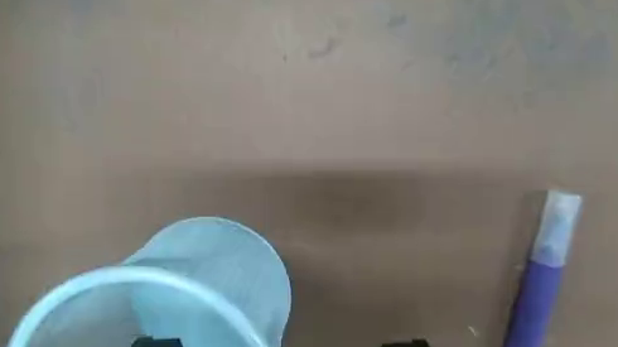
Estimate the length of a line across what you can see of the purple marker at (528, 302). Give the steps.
Real size ≈ 1.7 cm
Endpoints: (517, 299), (551, 309)
Apparent size = √((551 - 517)² + (309 - 299)²) = 35 px
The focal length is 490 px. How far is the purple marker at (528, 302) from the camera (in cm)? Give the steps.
Distance = focal length · real size / apparent size = 490 · 1.7 / 35 = 23.8 cm
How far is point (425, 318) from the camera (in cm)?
24.9
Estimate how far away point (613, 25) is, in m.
0.225
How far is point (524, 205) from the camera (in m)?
0.239
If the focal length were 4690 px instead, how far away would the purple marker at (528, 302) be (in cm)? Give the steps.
Distance = focal length · real size / apparent size = 4690 · 1.7 / 35 = 227.8 cm
